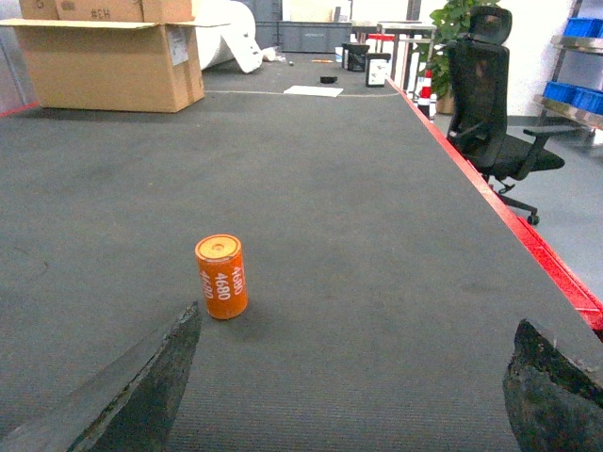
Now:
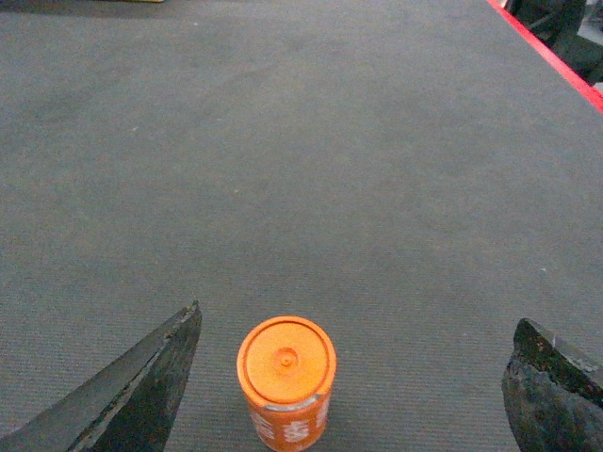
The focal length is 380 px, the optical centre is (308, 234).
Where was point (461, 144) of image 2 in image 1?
[364, 191]
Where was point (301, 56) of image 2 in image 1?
[269, 144]
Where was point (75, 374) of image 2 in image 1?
[111, 288]
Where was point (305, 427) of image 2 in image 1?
[227, 285]
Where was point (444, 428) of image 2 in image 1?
[309, 308]
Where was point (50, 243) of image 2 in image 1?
[96, 237]
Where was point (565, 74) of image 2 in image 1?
[451, 153]
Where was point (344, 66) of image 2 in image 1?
[298, 149]
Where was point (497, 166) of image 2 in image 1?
[384, 201]
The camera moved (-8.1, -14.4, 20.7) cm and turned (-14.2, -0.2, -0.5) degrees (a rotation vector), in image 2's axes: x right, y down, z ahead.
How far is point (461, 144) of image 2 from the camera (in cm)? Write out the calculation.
In image 1: (364, 191)
Lens distortion: small
Without the rotation = (364, 191) rotated by (14.2, 0.2, 0.5) degrees = (370, 91)
Parallax in x = 370 - 461 = -91 px
Pixels from centre = 370 - 308 = 62 px
Depth = (focal length × move right - pixels from centre × move ahead) / parallax = (380 × (-8.1) - 62 × 20.7) / (-91) = (-3078 - 1283.4) / (-91) = -4361.4 / (-91) = 47.9 cm
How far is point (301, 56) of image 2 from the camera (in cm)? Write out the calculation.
In image 1: (269, 144)
Lens distortion: small
Without the rotation = (269, 144) rotated by (14.2, 0.2, 0.5) degrees = (268, 36)
Parallax in x = 268 - 301 = -33 px
Pixels from centre = 268 - 308 = -40 px
Depth = (focal length × move right - pixels from centre × move ahead) / parallax = (380 × (-8.1) - (-40) × 20.7) / (-33) = (-3078 - (-828)) / (-33) = -2250 / (-33) = 68.2 cm
